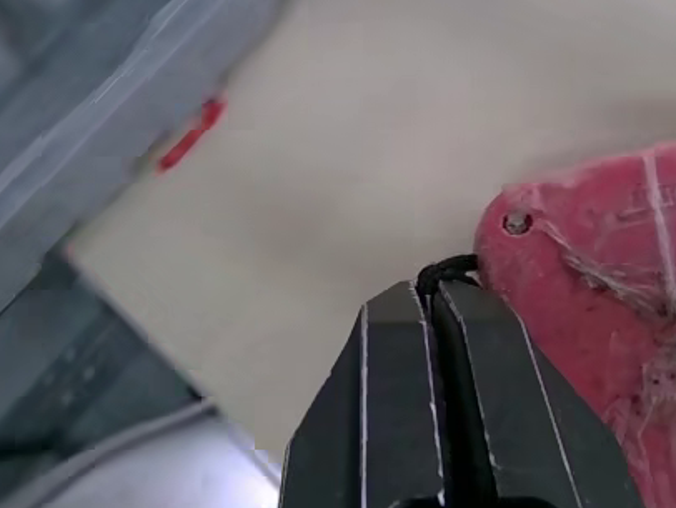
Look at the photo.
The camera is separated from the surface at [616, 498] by 5.7 centimetres.
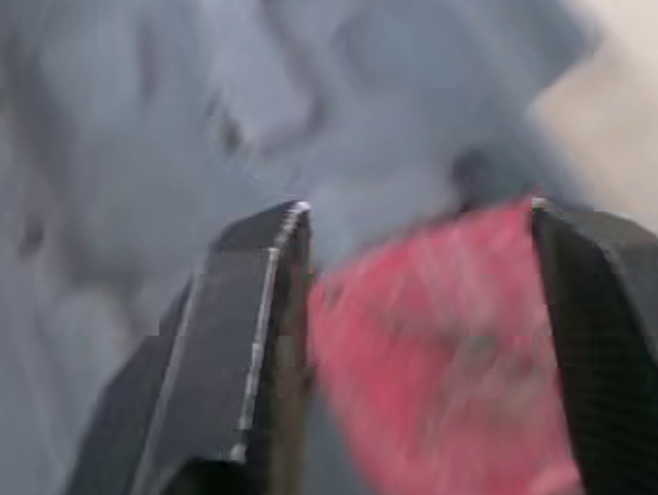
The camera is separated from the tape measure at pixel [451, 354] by 14.4 centimetres.
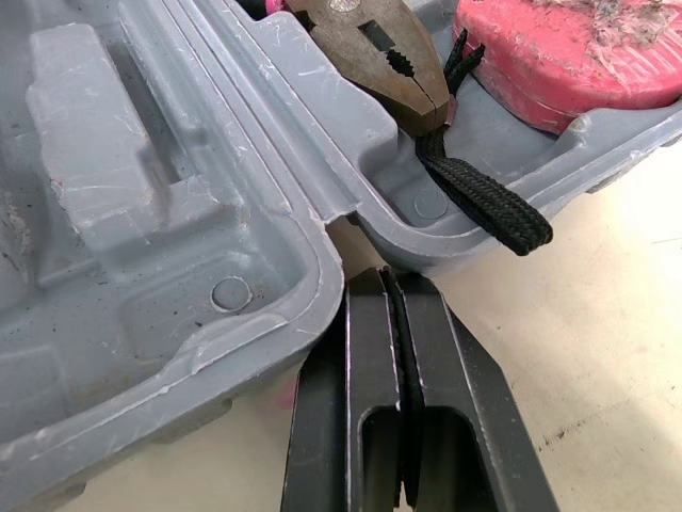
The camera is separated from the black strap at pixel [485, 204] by 7.9 centimetres.
